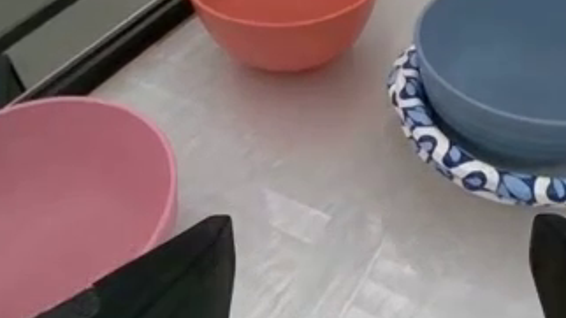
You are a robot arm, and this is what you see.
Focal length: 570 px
- Sliding the pink bowl @ <34, 201> straight sideways out of the frame, which way is the longer trip, left or right?
- right
- To put the pink bowl @ <34, 201> dead centre, is aiming the camera a bit more to the right the correct fix?
- no
- If the blue bowl @ <545, 58> were shoved to the left across the picture, would it head toward the middle or the edge?
- the middle
